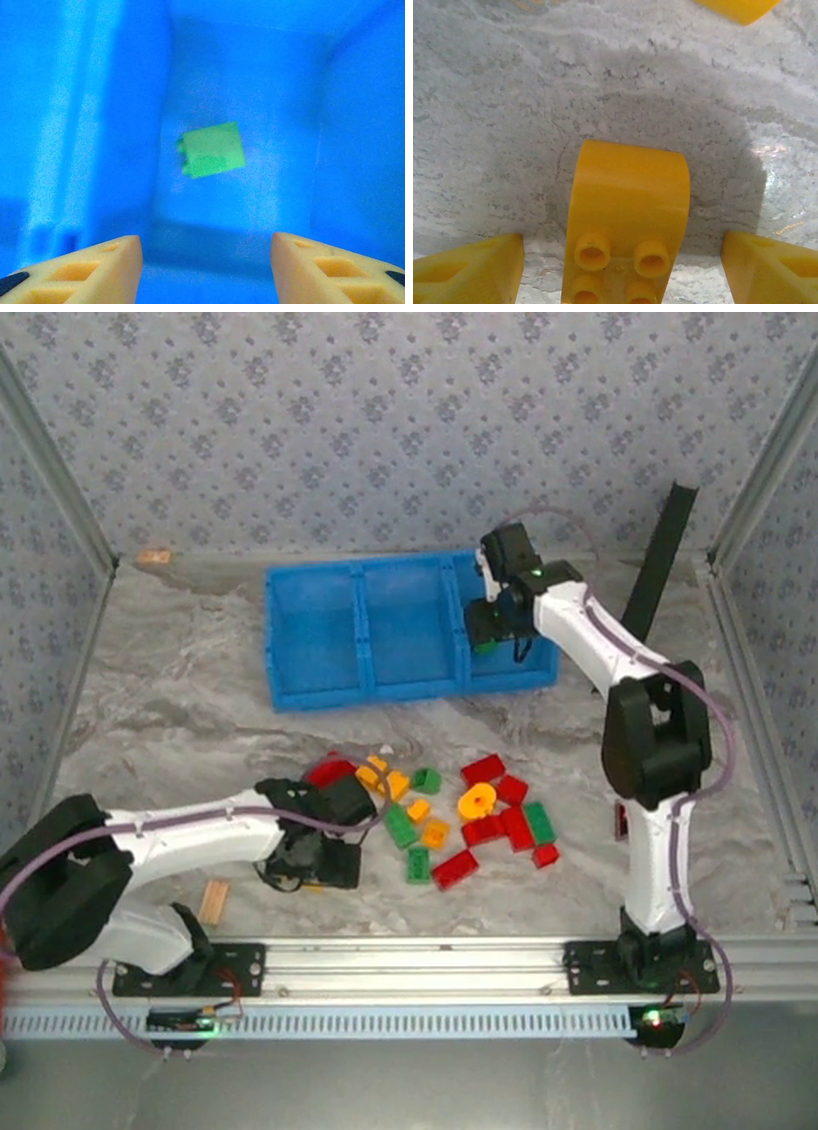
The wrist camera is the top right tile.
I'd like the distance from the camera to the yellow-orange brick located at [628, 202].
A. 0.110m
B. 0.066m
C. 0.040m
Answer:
B
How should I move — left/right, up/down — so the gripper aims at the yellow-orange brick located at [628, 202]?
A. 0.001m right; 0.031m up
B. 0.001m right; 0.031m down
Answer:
A
